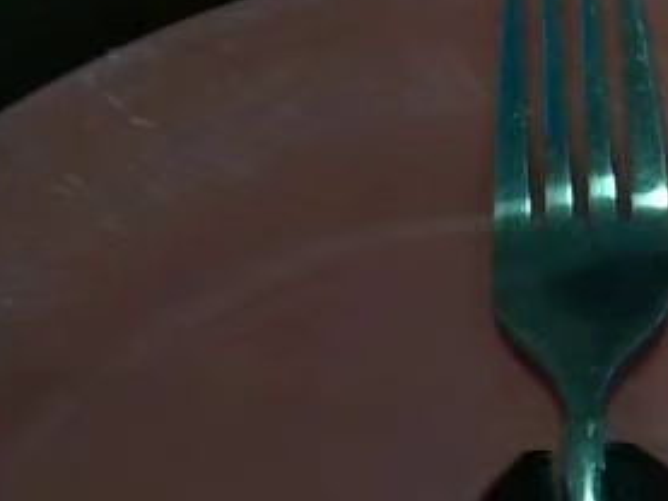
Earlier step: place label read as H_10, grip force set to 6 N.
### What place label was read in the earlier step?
H_10

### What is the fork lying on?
Plate

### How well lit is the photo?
Dim and dark

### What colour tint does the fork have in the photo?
Teal

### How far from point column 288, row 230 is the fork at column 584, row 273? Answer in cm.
3.9 centimetres.

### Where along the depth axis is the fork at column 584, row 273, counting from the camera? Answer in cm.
10.9 centimetres.

